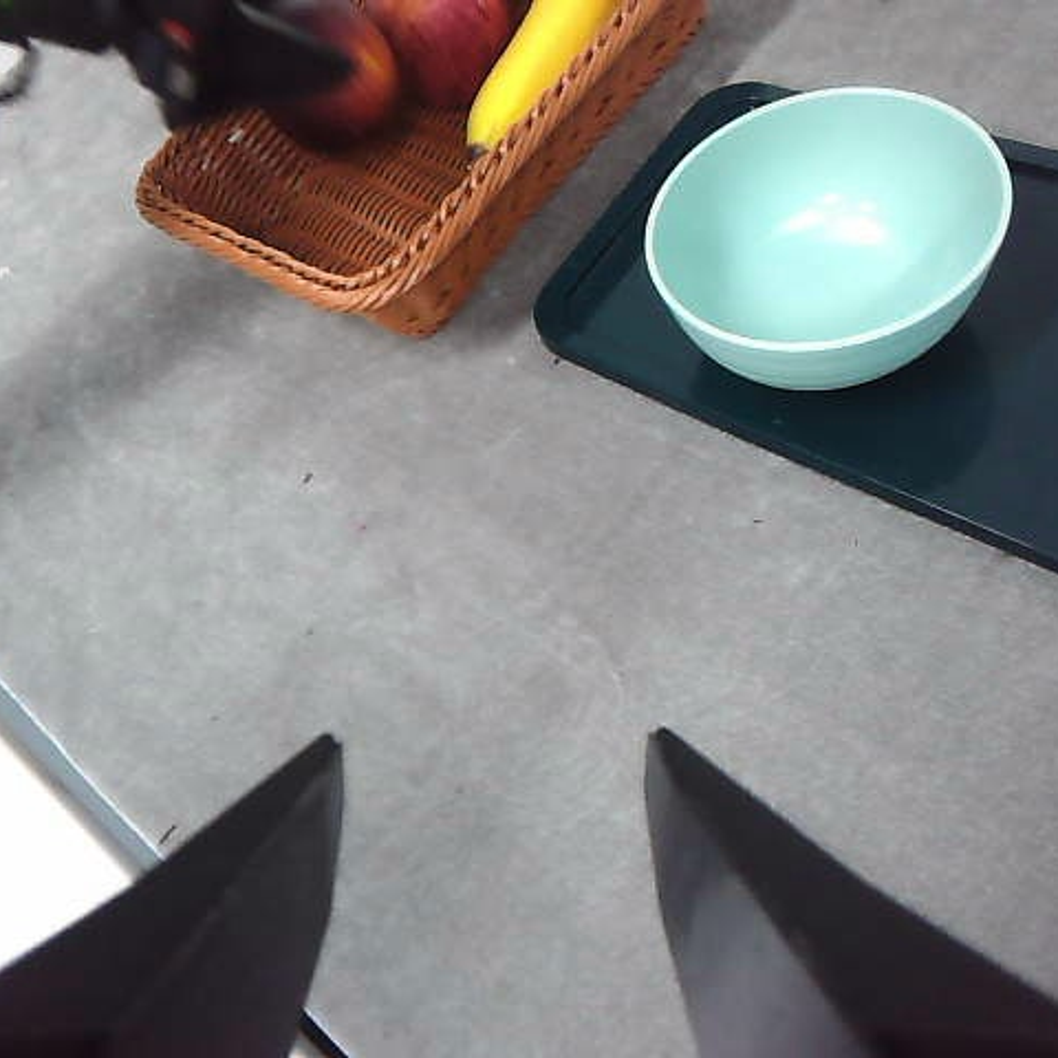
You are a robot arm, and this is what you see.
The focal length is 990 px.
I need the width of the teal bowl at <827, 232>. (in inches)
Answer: 4.7 inches
